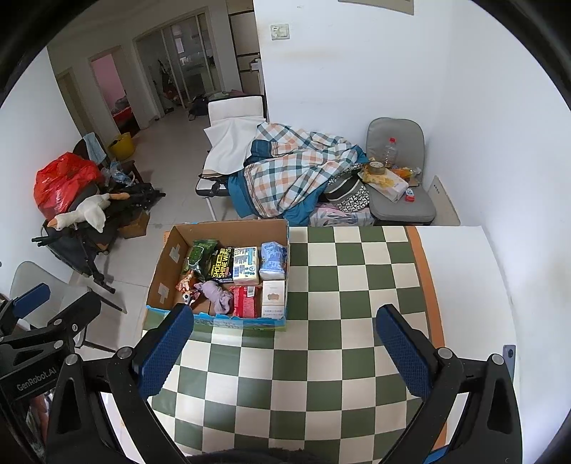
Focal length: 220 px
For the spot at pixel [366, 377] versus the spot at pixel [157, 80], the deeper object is the spot at pixel [157, 80].
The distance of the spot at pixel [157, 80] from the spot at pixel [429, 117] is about 493.5 cm.
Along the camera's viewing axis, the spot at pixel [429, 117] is 89.8 cm out.
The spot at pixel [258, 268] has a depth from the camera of 54.3 cm.
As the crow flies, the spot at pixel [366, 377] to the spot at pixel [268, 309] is 27.9 cm.
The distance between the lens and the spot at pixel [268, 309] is 49.1 cm.
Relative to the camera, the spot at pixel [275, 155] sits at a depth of 109.7 cm.
